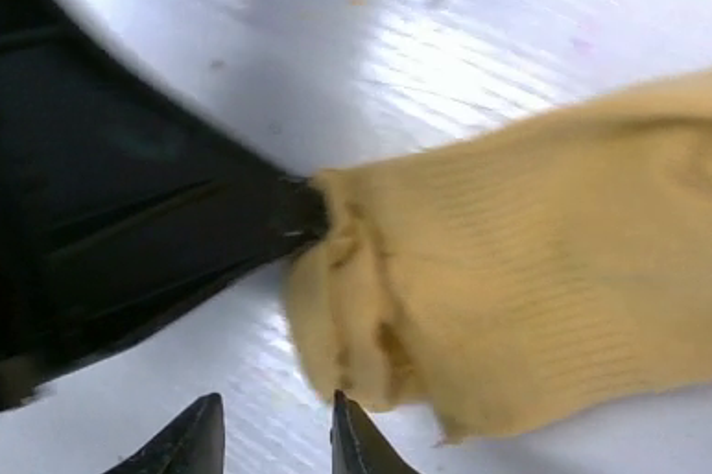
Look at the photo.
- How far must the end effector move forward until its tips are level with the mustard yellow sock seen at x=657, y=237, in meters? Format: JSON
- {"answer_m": 0.042}
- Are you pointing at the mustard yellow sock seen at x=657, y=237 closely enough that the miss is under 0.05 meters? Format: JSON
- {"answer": false}
